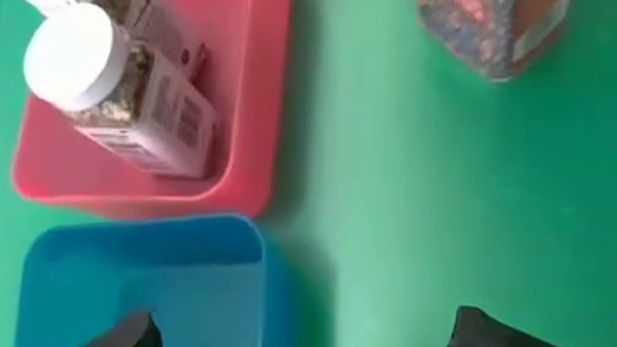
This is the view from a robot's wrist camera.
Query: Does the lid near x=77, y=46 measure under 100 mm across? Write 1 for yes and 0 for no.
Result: 1
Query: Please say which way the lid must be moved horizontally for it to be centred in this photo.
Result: right
